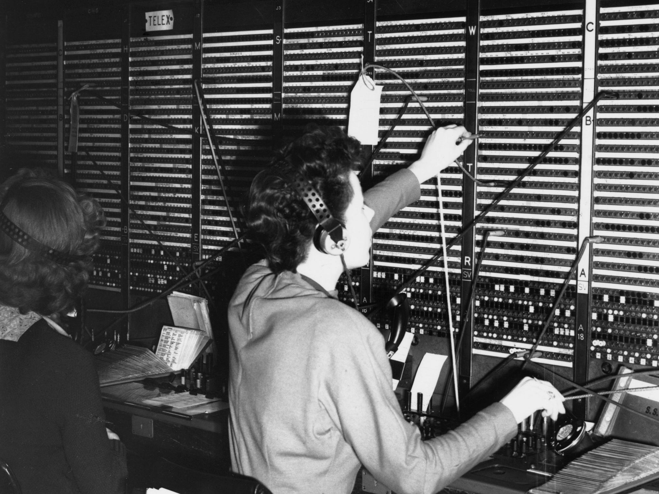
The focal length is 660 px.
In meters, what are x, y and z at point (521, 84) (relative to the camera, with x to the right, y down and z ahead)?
(0.63, -0.54, 2.18)

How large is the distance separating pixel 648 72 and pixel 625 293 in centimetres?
67

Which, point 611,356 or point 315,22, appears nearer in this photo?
point 611,356

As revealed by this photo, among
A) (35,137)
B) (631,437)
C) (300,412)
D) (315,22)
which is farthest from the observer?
(35,137)

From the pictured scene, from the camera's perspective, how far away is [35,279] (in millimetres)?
1784

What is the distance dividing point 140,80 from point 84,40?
40 cm

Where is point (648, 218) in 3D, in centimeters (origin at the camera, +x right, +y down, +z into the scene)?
(98, -9, 203)

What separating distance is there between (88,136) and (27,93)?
45 cm

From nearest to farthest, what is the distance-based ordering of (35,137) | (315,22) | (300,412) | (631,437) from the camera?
(300,412) < (631,437) < (315,22) < (35,137)

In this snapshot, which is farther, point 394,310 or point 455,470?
point 394,310

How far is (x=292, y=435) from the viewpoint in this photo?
1413mm

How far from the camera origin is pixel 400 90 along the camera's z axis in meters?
2.40

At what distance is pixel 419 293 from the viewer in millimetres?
2430

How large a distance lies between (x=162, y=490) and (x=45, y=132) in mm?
2387

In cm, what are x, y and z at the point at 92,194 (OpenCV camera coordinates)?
(-114, -25, 319)

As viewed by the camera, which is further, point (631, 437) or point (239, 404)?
point (631, 437)

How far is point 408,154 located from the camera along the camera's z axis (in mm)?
2412

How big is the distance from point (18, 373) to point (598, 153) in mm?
1779

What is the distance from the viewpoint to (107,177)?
10.2ft

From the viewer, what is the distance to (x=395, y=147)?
244cm

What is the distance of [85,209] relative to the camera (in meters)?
1.90

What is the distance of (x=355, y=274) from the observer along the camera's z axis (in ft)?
8.41

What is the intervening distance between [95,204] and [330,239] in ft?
2.71
